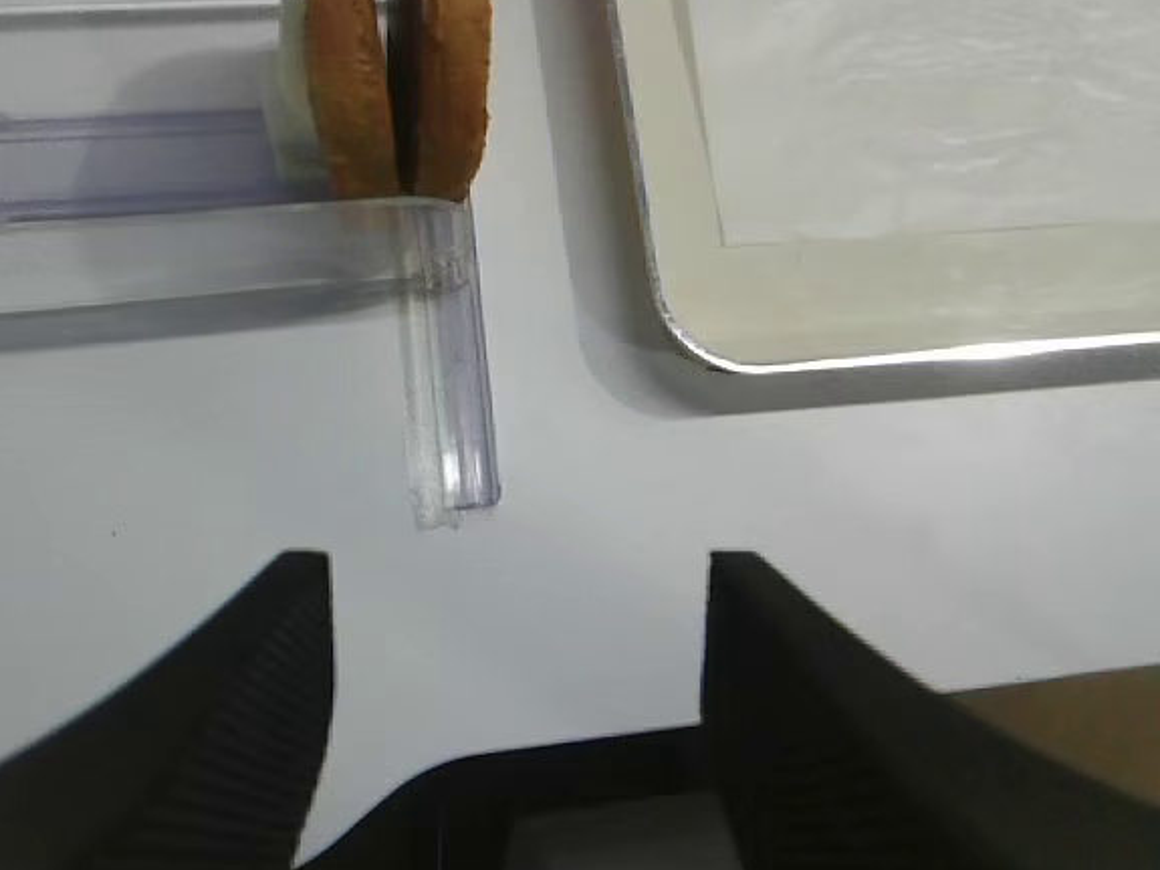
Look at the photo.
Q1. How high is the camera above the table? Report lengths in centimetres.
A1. around 30.2 centimetres

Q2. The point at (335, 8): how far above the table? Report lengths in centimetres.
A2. around 9.9 centimetres

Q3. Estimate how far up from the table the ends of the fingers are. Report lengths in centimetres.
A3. around 17.9 centimetres

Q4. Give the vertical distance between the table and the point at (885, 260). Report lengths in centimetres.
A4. around 0.0 centimetres

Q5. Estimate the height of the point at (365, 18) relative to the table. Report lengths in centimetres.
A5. around 9.6 centimetres

